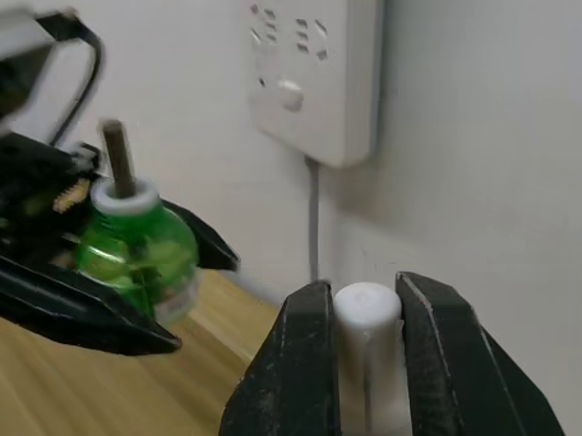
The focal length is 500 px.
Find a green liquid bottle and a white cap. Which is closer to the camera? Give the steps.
Green liquid bottle: at (137, 249), depth: about 17.1 cm
White cap: at (375, 412), depth: about 9.8 cm
Comparison: 9.8 < 17.1
Closer: white cap
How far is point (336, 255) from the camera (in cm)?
35.0
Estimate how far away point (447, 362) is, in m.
0.070
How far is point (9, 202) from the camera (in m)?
0.171
